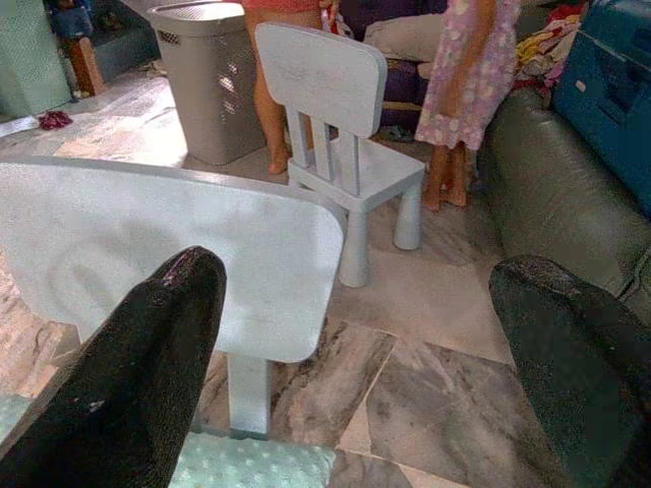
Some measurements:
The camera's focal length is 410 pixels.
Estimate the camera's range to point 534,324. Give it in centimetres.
8.3
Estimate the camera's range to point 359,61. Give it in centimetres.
76.3
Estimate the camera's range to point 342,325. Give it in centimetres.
104.6
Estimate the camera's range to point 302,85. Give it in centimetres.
91.2
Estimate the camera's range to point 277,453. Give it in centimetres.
44.9
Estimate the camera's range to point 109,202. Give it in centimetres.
37.8
